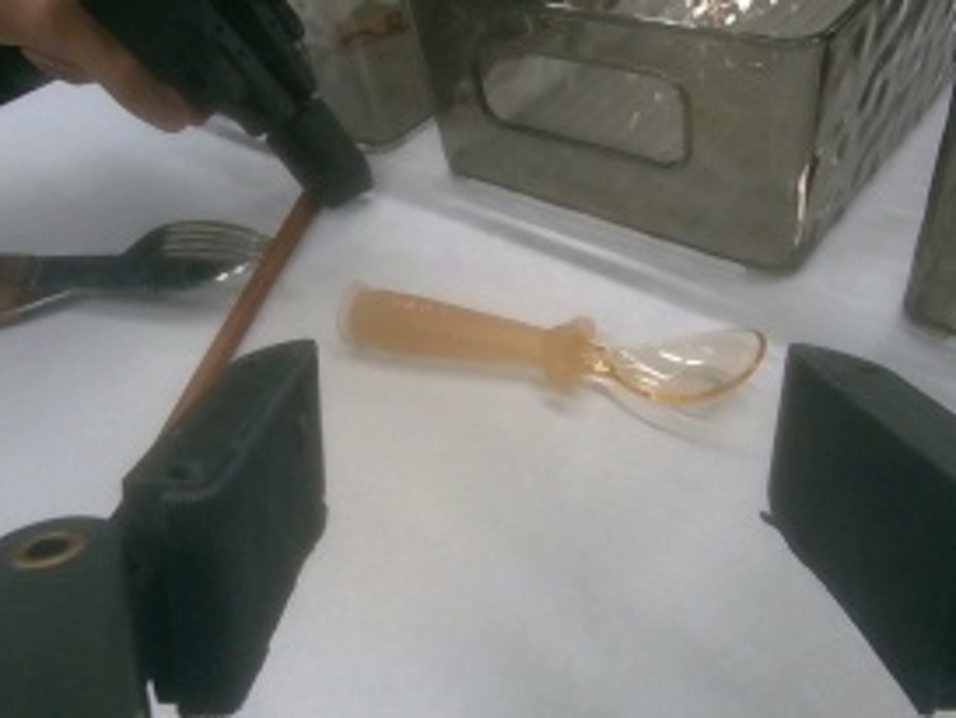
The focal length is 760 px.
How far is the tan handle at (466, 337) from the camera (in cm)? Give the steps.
Physical size ≈ 7.9 cm
Edges: (343, 319), (586, 355)
Size in pixels = √((586 - 343)² + (355 - 319)²) = 246 px
Depth = focal length × physical size / size in pixels = 760 × 7.9 / 246 = 24.4 cm
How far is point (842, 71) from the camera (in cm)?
20.0
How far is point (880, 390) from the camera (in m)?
0.085
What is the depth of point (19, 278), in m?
0.304
